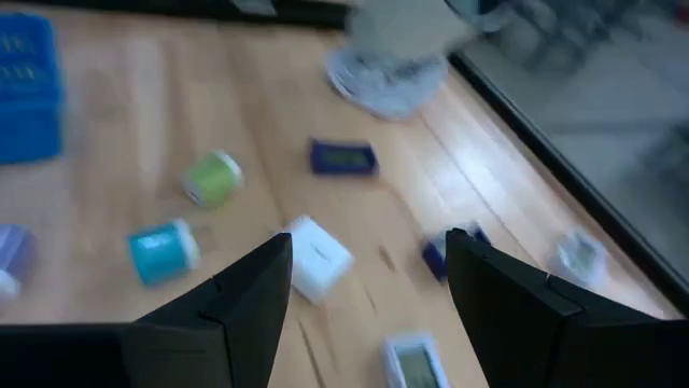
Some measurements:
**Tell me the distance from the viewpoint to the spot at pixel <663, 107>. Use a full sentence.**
The camera's distance to the spot at pixel <663, 107> comes out to 322.5 cm.

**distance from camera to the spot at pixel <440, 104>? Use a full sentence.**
The distance between the lens and the spot at pixel <440, 104> is 47.3 cm.

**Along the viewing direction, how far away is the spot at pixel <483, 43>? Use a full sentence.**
The spot at pixel <483, 43> appears at a camera distance of 314.3 cm.

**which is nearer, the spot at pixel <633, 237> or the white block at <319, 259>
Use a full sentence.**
Of the spot at pixel <633, 237> and the white block at <319, 259>, nearest the camera position is the white block at <319, 259>.

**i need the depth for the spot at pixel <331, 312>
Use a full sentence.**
Looking through the camera, the spot at pixel <331, 312> is about 24.4 cm away.

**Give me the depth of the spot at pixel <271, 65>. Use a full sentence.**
Measured from the camera, the spot at pixel <271, 65> is 42.0 cm away.

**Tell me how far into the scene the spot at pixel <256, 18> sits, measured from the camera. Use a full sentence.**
The spot at pixel <256, 18> appears at a camera distance of 46.3 cm.

